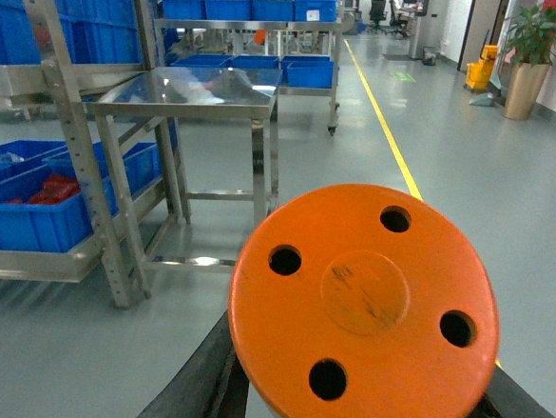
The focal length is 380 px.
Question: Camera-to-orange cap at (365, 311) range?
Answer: 6.3 cm

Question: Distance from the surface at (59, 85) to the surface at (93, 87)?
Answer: 17.2 cm

